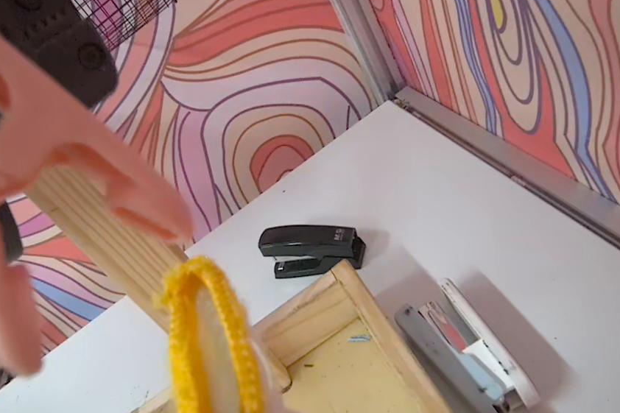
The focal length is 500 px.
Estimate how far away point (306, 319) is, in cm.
43.6
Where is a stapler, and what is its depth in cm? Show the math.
Pixel: (322, 244)
Endpoints: (263, 254), (363, 242)
Apparent span = √((363 - 263)² + (254 - 242)²) = 101 px
Physical span ≈ 10.3 cm
Depth = focal length · physical span / apparent span = 500 · 10.3 / 101 = 51.0 cm
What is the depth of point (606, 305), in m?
0.332
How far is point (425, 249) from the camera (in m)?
0.452
